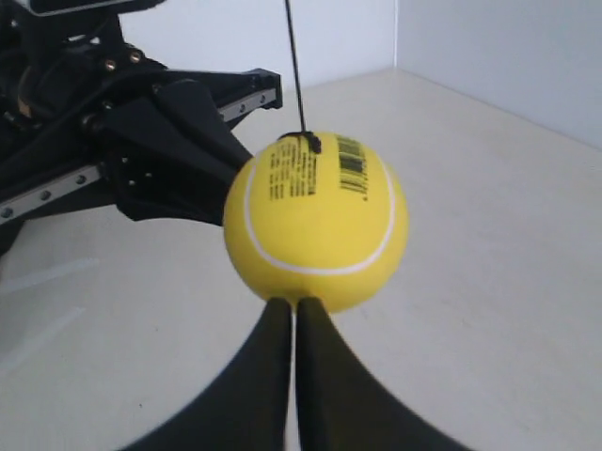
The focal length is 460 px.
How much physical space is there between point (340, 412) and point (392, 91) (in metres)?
0.829

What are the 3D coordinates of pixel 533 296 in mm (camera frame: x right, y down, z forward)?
(188, 73, 376)

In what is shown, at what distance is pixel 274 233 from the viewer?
4.65 inches

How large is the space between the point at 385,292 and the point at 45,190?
28.4 centimetres

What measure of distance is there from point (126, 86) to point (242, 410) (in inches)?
6.35

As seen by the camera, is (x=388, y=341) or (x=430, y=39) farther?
(x=430, y=39)

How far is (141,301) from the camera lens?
416mm

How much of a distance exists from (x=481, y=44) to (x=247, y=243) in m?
0.661

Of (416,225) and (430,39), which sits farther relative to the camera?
(430,39)

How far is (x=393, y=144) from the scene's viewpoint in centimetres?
65.0

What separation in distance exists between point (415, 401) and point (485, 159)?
14.76 inches

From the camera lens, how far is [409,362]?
331 millimetres

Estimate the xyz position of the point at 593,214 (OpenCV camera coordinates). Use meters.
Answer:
(0.292, 0.009, 0.466)

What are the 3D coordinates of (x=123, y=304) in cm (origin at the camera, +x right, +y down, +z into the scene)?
(-15.6, 8.8, 41.3)

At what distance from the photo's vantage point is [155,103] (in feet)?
0.627

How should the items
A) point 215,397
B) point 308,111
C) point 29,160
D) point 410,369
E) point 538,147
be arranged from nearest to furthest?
point 215,397 → point 29,160 → point 410,369 → point 538,147 → point 308,111

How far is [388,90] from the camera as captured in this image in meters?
0.851

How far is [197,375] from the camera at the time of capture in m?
0.338

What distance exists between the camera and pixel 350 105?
0.800m

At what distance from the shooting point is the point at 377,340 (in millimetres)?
350

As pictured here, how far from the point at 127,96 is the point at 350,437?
173mm

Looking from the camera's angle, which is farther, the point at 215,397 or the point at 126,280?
the point at 126,280

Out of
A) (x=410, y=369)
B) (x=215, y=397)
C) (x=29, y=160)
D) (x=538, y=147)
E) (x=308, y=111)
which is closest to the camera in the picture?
(x=215, y=397)
